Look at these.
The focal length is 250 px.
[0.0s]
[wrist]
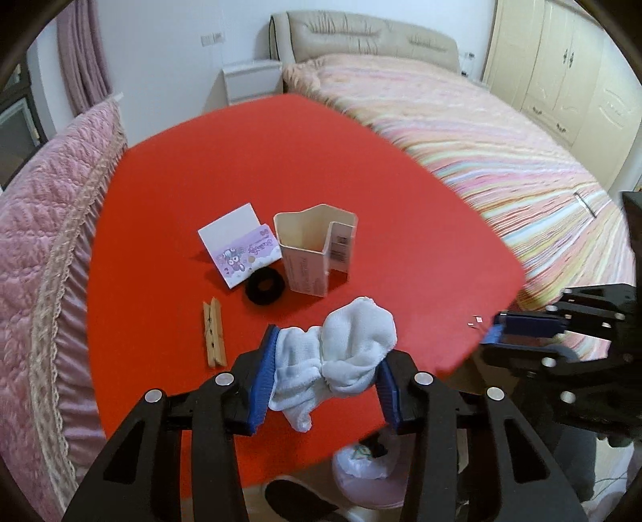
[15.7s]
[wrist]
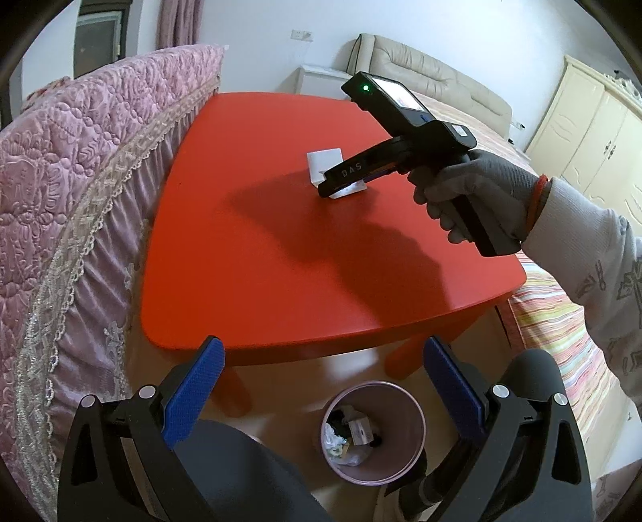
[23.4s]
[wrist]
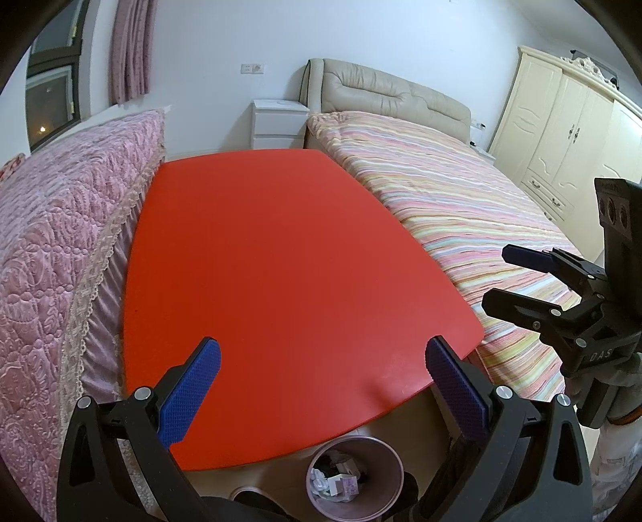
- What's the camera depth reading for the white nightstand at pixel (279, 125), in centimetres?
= 137.9
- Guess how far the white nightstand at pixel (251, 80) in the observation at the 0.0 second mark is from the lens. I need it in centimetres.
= 109.2
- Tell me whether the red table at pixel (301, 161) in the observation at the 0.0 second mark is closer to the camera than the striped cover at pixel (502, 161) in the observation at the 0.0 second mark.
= yes
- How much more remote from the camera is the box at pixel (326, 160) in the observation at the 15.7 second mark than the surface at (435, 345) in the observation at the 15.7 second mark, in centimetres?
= 20.9
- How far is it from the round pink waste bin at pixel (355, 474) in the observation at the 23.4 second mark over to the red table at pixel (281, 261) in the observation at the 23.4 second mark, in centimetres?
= 57.3
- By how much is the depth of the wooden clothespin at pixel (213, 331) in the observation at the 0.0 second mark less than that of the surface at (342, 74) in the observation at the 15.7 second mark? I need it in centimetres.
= 111.5
